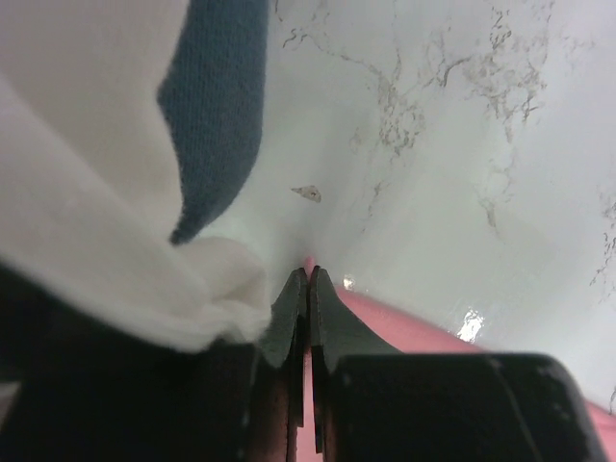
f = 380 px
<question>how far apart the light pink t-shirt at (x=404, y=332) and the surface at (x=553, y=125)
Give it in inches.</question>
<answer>about 4.1 inches</answer>
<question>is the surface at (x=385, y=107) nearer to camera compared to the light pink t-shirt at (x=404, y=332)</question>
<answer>yes</answer>
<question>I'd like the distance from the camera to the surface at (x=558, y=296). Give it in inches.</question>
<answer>about 6.5 inches</answer>
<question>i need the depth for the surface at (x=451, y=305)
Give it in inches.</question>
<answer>about 6.4 inches</answer>
